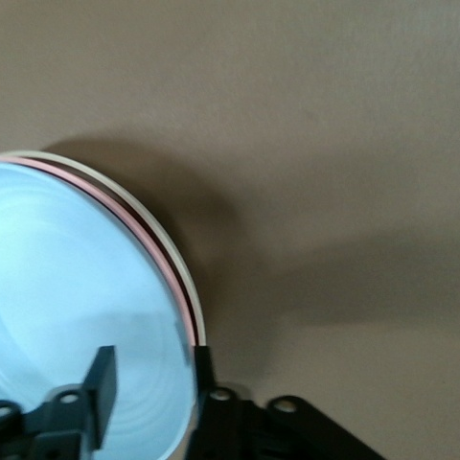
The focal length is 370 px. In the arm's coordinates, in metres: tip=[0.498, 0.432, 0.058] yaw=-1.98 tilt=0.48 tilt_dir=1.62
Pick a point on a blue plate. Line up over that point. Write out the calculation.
Blue plate: pixel (29, 277)
Spot straight below the gripper: (179, 333)
Error right in the picture ≈ -0.097 m
Error up in the picture ≈ 0.013 m
Picture right, in the arm's axes = (cos(yaw), sin(yaw)) = (cos(-1.98), sin(-1.98)) = (-0.398, -0.917)
Picture up, in the arm's axes = (-sin(yaw), cos(yaw)) = (0.917, -0.398)
Move = error right × picture right + error up × picture up = -0.097 × (-0.398, -0.917) + 0.013 × (0.917, -0.398) = (0.051, 0.084) m
New position = tip + move = (0.498, 0.432) + (0.051, 0.084) = (0.549, 0.516) m
Distance to move = √(0.051² + 0.084²) = 0.098 m
Lined up already (within 0.02 m)? 0.098 ≥ 0.02, so no
